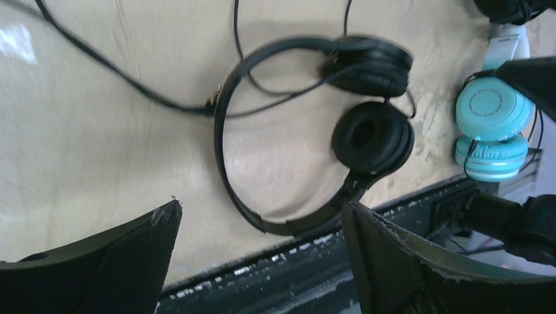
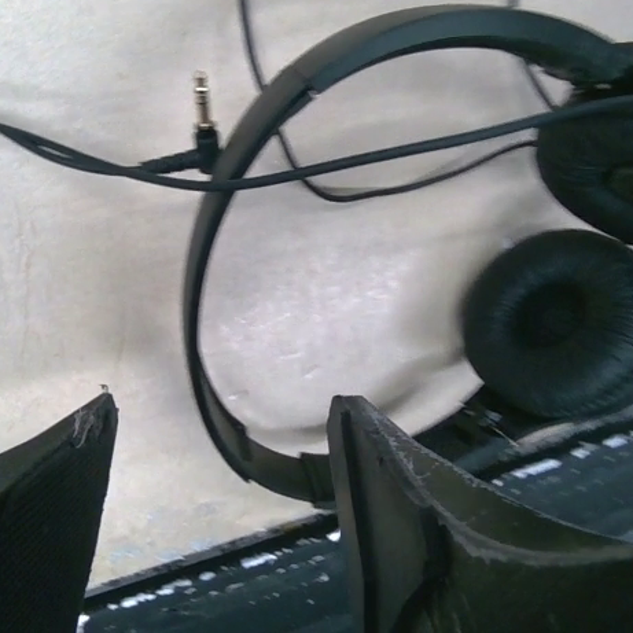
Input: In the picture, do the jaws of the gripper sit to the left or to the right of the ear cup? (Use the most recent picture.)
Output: left
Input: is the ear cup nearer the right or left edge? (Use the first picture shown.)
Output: right
